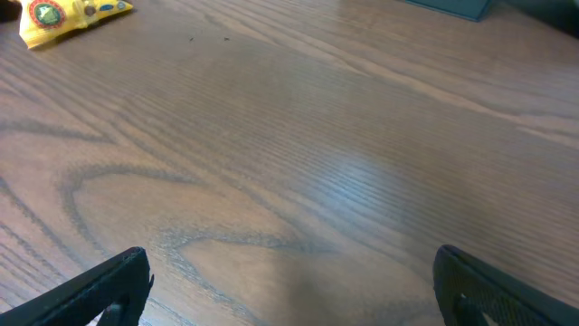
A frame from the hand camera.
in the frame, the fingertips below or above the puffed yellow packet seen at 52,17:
below
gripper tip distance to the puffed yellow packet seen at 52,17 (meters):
0.349
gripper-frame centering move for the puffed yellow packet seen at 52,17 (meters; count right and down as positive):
-0.233, -0.081
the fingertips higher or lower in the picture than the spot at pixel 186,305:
higher
